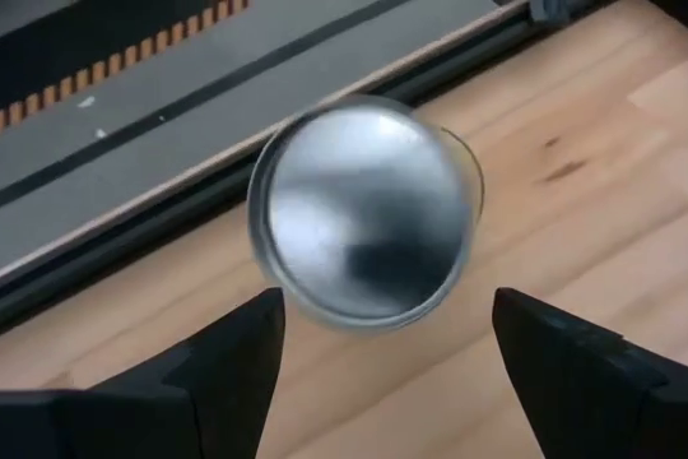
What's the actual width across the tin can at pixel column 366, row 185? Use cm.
Roughly 6.6cm
